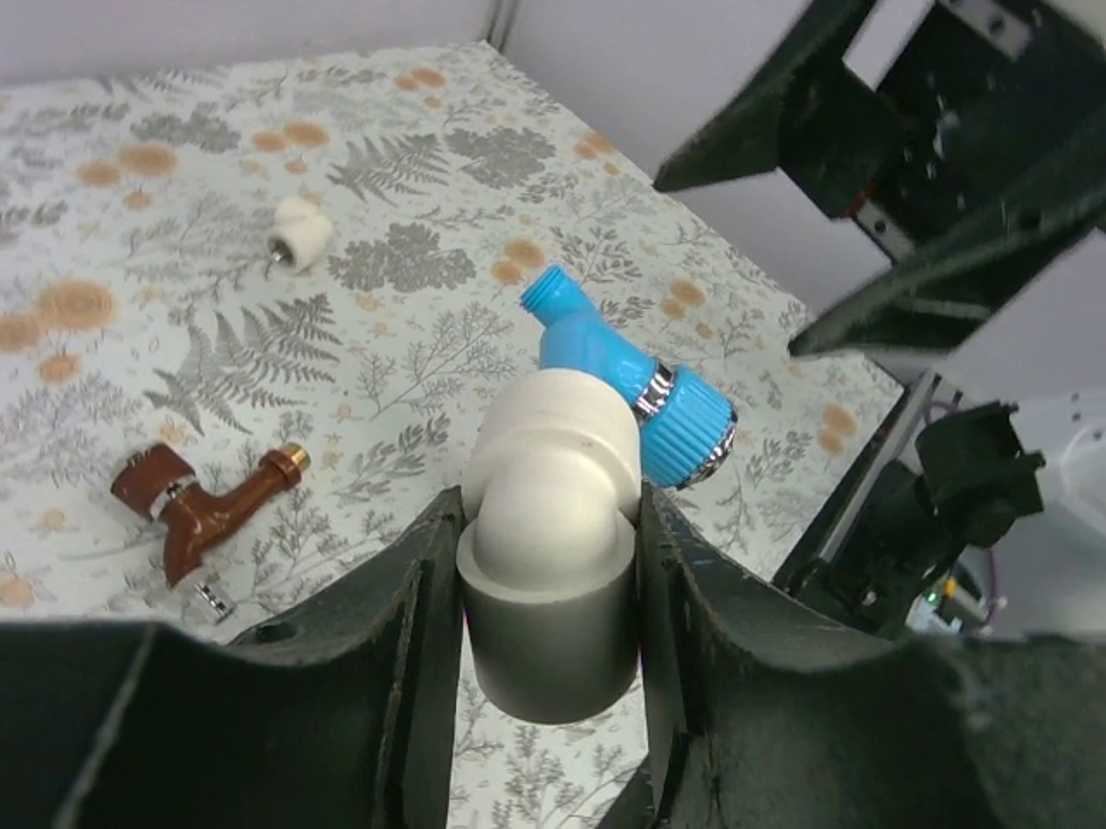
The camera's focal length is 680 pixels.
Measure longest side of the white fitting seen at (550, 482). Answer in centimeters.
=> 7.0 cm.
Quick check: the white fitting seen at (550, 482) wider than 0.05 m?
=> No.
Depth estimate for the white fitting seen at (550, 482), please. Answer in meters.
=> 0.120 m.
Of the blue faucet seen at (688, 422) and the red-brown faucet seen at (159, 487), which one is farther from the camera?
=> The red-brown faucet.
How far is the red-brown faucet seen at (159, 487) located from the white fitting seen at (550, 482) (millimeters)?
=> 332 mm.
